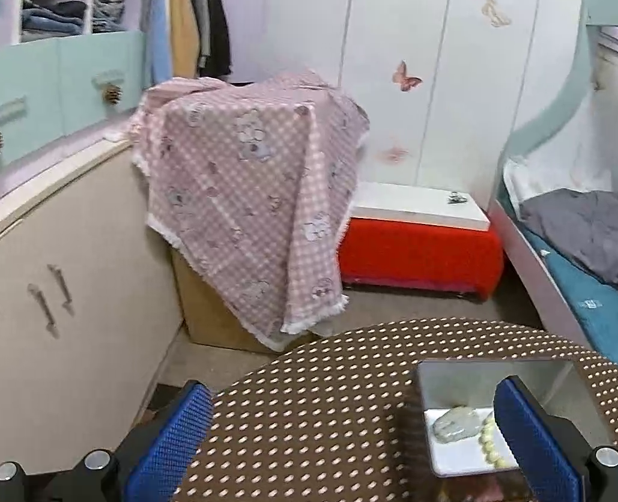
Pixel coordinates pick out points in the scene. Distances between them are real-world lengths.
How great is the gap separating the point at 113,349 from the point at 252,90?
0.84 meters

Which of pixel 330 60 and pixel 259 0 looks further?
pixel 330 60

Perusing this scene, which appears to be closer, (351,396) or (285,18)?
(351,396)

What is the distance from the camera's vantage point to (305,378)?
31.2 cm

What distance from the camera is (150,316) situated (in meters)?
1.02

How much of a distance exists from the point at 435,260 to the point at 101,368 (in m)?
1.22

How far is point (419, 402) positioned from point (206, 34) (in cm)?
131.8

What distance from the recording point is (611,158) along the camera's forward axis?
1350 millimetres

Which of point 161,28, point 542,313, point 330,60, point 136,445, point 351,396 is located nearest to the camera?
point 136,445

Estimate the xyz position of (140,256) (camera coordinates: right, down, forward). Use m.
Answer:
(-0.462, 0.008, 0.942)

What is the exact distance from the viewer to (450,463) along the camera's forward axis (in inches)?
9.10

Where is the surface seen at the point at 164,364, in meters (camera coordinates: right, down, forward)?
(-0.488, 0.364, 1.126)

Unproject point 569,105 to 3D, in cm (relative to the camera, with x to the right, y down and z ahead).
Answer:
(113.6, -69.1, 127.6)

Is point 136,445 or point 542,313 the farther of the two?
point 542,313

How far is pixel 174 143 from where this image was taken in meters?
0.90

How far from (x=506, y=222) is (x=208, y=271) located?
1.18 metres

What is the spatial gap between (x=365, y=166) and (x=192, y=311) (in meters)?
0.95

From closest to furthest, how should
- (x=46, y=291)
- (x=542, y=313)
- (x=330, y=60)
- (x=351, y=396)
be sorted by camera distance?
(x=351, y=396) < (x=46, y=291) < (x=542, y=313) < (x=330, y=60)

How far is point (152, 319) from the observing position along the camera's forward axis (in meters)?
1.03

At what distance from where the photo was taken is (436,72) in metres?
1.36

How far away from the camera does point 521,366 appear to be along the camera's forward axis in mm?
244

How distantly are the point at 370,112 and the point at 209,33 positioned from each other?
739mm

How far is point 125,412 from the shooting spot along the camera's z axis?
0.86 meters
